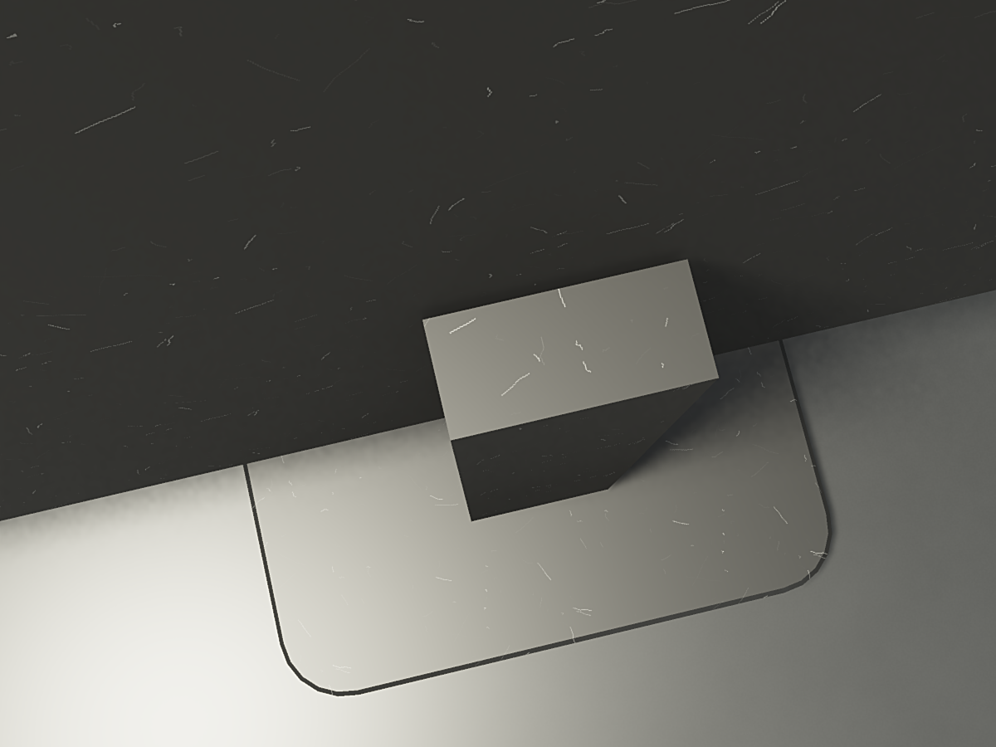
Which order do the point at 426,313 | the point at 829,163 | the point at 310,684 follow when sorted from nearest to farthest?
1. the point at 829,163
2. the point at 426,313
3. the point at 310,684

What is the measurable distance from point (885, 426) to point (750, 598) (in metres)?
0.090

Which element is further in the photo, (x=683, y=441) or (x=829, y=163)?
(x=683, y=441)

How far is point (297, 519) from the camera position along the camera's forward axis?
0.541m

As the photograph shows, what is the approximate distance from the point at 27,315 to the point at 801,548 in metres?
0.384

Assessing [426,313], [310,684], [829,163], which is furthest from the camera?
[310,684]

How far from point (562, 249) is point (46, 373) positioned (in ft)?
0.320

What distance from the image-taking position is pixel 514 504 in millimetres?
501

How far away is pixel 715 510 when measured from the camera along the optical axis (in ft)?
1.781

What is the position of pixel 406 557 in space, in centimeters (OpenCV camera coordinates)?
(-3.6, 7.1, 53.9)

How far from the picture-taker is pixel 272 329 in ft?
0.866

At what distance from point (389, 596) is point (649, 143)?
1.180 ft

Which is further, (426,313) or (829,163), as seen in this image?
(426,313)

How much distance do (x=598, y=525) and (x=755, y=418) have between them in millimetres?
75

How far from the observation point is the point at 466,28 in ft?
0.487

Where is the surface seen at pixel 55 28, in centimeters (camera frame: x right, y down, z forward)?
(-4.1, -3.2, 12.7)

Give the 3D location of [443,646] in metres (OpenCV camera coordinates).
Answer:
(-0.021, 0.105, 0.534)

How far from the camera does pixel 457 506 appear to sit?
1.780 ft

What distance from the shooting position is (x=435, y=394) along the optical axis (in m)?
0.386

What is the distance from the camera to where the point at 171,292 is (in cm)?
22.2

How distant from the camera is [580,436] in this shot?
0.325m

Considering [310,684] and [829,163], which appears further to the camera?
[310,684]

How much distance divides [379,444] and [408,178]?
359 millimetres
